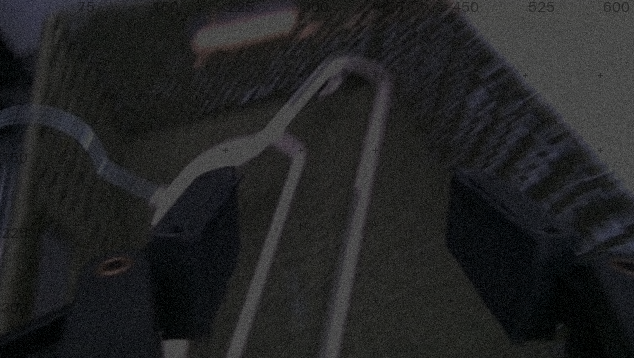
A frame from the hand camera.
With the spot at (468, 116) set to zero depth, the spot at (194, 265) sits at -18.3 centimeters.
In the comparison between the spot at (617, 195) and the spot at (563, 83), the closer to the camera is the spot at (617, 195).
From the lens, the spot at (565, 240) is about 6.9 centimeters away.
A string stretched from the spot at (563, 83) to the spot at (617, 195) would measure 25.1 centimeters.
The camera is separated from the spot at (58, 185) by 19.1 centimeters.
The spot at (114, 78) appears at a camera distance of 28.0 centimeters.
